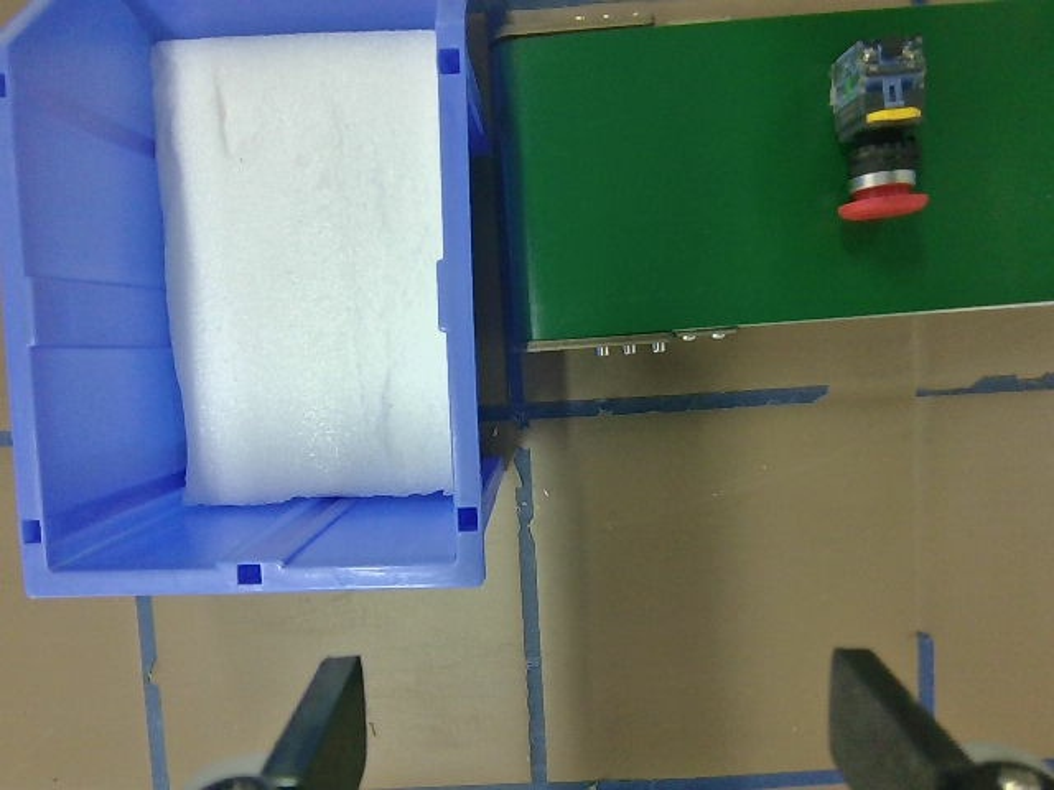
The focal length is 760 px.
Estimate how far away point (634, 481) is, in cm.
45.2
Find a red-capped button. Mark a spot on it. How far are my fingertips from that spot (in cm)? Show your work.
Where the fingertips would meet: pixel (590, 671), depth ≈ 16.0 cm
Red-capped button: pixel (878, 134), depth ≈ 35.7 cm
Forward = object depth − fingertip depth = 35.7 − 16.0 = 19.7 cm
Right of the fingertips ≈ 15.0 cm
Down from the fingertips ≈ -18.1 cm
Distance = √(forward² + right² + down²) = √(19.7² + 15.0² + (-18.1)²) = 30.7 cm
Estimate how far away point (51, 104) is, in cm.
35.1
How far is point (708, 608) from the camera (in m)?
0.458
